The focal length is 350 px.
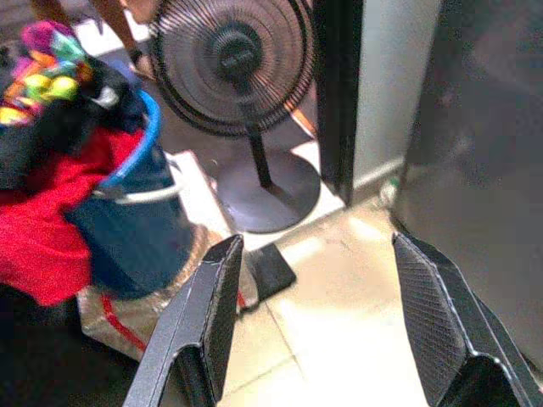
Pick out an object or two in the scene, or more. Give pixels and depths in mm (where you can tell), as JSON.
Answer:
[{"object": "small dark mat", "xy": [269, 269], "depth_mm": 922}, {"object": "blue bucket", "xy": [136, 212]}]

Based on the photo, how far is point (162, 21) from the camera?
0.596 metres

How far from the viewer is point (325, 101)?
0.814 m

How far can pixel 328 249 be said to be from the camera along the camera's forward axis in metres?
1.017

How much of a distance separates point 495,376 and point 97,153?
444 millimetres

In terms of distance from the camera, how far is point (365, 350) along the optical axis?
818 mm

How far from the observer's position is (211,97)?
0.709m

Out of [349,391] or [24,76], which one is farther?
[349,391]

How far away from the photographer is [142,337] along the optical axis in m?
0.657

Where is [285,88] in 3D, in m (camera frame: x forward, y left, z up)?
(0.744, -0.022, 0.249)

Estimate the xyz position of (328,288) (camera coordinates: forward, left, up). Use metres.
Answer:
(0.935, -0.145, -0.228)

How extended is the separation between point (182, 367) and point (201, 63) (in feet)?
2.209

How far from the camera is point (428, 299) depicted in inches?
3.38

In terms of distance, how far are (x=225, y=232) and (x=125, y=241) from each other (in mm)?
257

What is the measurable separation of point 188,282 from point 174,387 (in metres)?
0.025

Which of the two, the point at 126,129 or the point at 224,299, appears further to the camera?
the point at 126,129

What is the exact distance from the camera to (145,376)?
0.209ft
